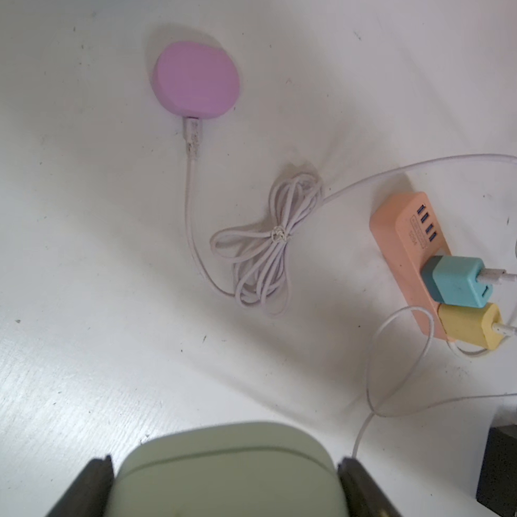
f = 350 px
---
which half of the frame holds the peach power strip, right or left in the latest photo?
Right.
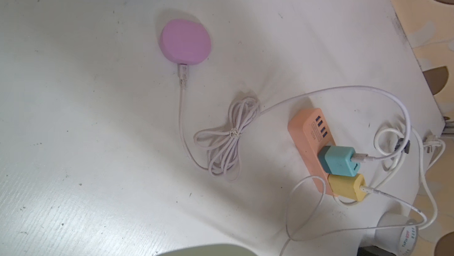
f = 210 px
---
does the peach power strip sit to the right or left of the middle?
Right.
